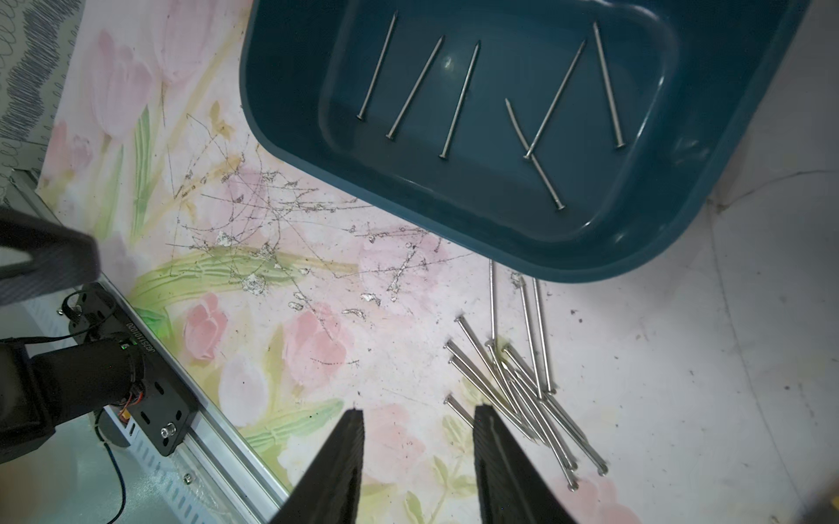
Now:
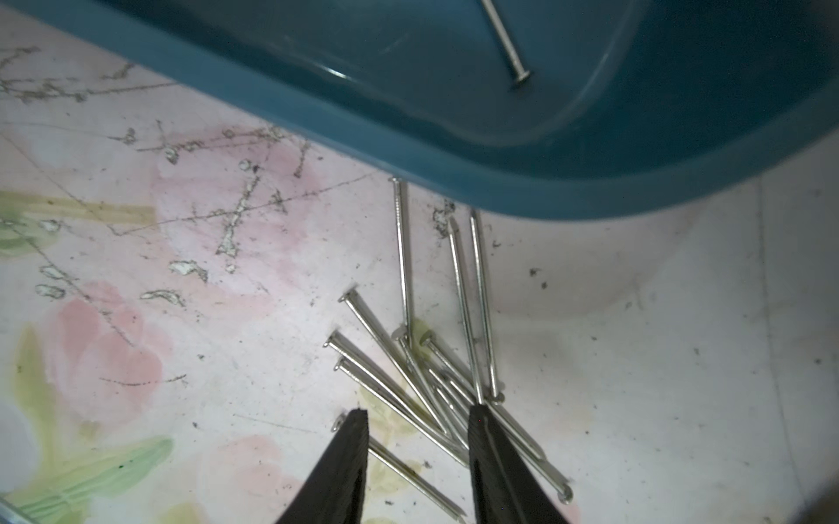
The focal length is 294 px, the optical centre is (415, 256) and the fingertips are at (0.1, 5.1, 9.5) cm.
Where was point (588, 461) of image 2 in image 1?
[619, 448]
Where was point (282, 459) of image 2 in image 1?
[408, 422]
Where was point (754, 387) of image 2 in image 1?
[739, 403]
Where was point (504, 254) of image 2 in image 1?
[554, 300]
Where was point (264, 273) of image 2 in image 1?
[411, 302]
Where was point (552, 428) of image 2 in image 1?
[591, 419]
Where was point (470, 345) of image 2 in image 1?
[533, 355]
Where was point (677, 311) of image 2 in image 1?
[673, 343]
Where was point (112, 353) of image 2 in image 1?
[320, 343]
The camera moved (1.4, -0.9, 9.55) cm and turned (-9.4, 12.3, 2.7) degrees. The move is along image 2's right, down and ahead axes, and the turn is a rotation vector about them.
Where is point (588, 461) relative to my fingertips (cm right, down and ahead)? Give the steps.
Match in image 1: (619, 448)
Lens distortion: small
Corrected for the turn = (619, 448) rotated by (9.4, -12.3, -2.7) degrees = (531, 363)
Disparity in y = 363 - 461 = -98 px
Pixels from centre = 363 - 256 = 107 px
Depth = (focal length · move down - pixels from centre · move ahead) / disparity = (294 · (-0.9) - 107 · 9.55) / (-98) = (-264.6 - 1021.85) / (-98) = -1286.45 / (-98) = 13.1 cm
Right of the camera ≈ 7.7 cm
Down from the camera ≈ 8.6 cm
From the fingertips = (right, down, depth) - fingertips = (7.7, 8.6, 13.1) - (0.1, 5.1, 9.5) = (7.6, 3.5, 3.6) cm
Between the fingers? no
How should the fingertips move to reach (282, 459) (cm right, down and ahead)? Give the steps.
Match in image 1: (408, 422)
Lens distortion: small
Corrected for the turn = (408, 422) rotated by (9.4, -12.3, -2.7) degrees = (353, 368)
Disparity in y = 368 - 459 = -91 px
Pixels from centre = 368 - 256 = 112 px
Depth = (focal length · move down - pixels from centre · move ahead) / disparity = (294 · (-0.9) - 112 · 9.55) / (-91) = (-264.6 - 1069.6) / (-91) = -1334.2 / (-91) = 14.7 cm
Right of the camera ≈ -6.7 cm
Down from the camera ≈ 9.5 cm
From the fingertips = (right, down, depth) - fingertips = (-6.7, 9.5, 14.7) - (0.1, 5.1, 9.5) = (-6.8, 4.4, 5.2) cm
Between the fingers? no
